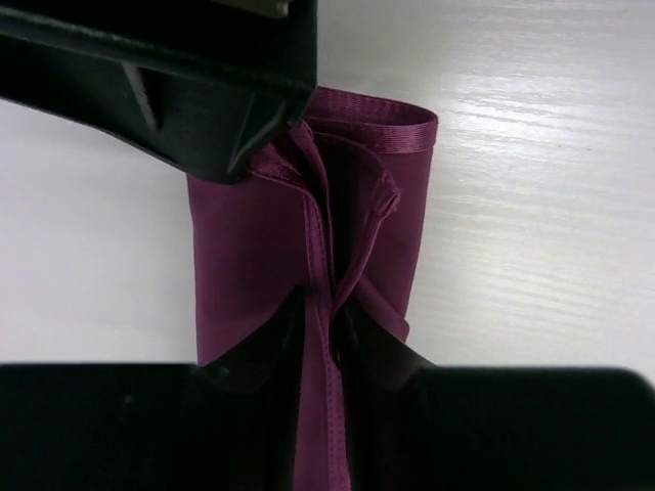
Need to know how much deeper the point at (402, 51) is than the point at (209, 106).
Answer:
5.4 cm.
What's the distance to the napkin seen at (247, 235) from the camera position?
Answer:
14.3 cm.
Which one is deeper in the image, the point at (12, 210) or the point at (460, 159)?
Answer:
The point at (12, 210).
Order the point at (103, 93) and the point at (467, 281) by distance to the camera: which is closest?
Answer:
The point at (103, 93).
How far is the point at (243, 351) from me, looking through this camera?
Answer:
8.9 cm.
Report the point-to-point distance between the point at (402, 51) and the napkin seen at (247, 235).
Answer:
8.2 cm.
